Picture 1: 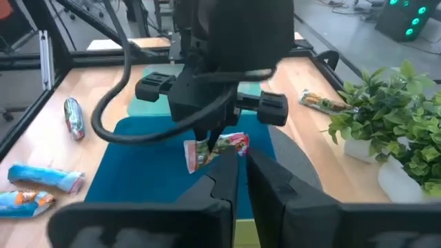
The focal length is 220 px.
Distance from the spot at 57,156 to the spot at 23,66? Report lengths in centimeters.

40.4

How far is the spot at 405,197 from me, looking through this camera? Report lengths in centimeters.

31.8

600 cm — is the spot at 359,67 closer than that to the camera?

Yep.

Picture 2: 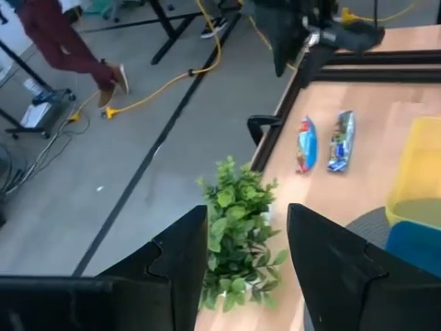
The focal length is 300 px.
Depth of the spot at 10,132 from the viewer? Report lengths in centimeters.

309.8

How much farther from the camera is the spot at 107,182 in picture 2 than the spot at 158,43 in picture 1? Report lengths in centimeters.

135.6

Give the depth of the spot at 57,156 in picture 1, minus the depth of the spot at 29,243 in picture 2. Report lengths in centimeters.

-163.7

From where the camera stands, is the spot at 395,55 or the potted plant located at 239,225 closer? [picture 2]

potted plant located at 239,225

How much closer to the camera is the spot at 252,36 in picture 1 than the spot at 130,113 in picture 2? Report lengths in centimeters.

239.5

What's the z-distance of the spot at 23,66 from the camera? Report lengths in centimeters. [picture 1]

62.8

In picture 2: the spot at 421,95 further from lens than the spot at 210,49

Nope.

